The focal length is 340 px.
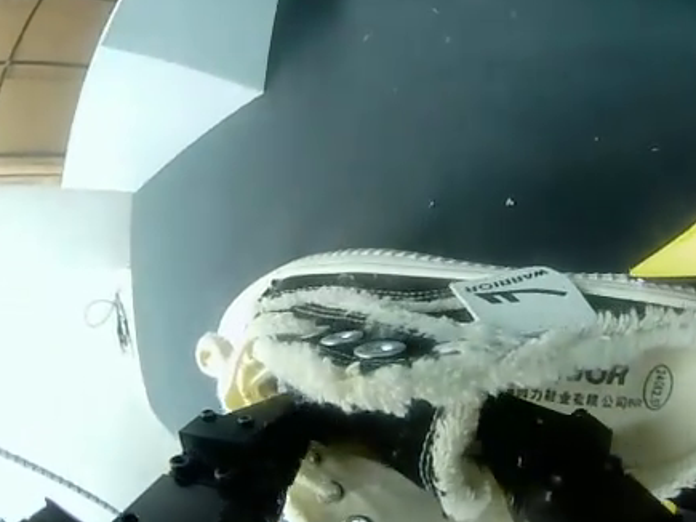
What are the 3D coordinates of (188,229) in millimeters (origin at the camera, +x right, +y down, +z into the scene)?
(-168, -33, 324)

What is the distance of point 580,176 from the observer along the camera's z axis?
111mm

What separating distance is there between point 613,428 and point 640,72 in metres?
0.149

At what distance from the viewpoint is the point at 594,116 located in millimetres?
105

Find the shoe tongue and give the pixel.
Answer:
[452,429]

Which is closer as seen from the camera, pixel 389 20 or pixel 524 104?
pixel 524 104

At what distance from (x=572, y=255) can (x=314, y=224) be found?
0.470 ft

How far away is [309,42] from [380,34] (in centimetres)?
6.6

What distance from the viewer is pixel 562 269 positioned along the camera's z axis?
117 mm

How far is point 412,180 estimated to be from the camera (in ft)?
0.531

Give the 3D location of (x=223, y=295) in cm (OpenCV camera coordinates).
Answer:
(-10.8, 2.9, 27.7)

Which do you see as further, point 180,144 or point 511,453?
point 180,144

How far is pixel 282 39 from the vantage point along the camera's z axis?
233 mm

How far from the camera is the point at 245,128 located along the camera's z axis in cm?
25.7

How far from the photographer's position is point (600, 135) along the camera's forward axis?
0.340ft

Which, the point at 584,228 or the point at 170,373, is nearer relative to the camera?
the point at 584,228

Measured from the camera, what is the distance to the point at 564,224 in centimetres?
11.7

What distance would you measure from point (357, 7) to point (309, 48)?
0.154 feet
